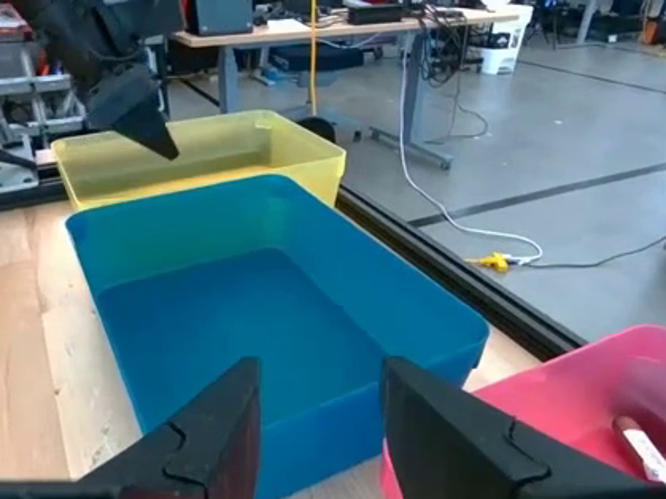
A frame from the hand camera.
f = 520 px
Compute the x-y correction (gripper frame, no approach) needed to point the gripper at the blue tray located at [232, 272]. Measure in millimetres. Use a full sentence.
In the gripper's own frame, pointing the fingers straight at the blue tray located at [232, 272] calls for a shift of 42 mm left and 85 mm down.
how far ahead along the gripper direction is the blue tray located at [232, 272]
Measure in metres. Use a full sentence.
In the pointing direction, the distance still to close between the jaws and the blue tray located at [232, 272] is 0.321 m.
